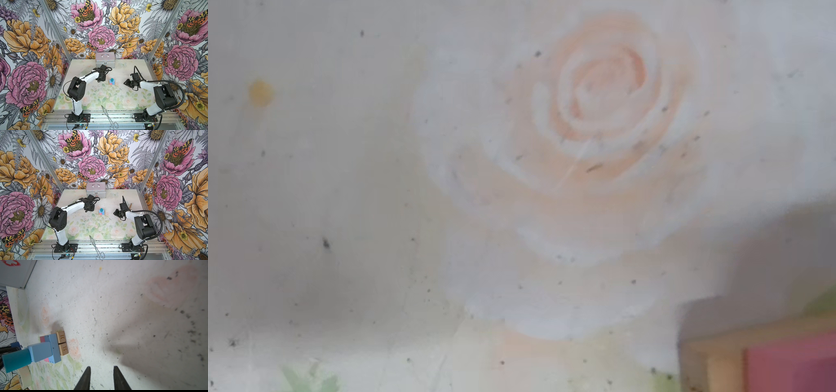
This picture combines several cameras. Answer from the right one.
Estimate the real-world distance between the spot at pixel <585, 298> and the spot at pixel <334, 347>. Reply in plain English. It comes to 6.9 centimeters.
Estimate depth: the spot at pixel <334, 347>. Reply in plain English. About 13.6 centimeters.
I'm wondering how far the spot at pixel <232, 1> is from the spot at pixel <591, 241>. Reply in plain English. approx 10.7 centimeters
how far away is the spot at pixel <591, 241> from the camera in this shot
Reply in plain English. It's roughly 15.3 centimeters from the lens.
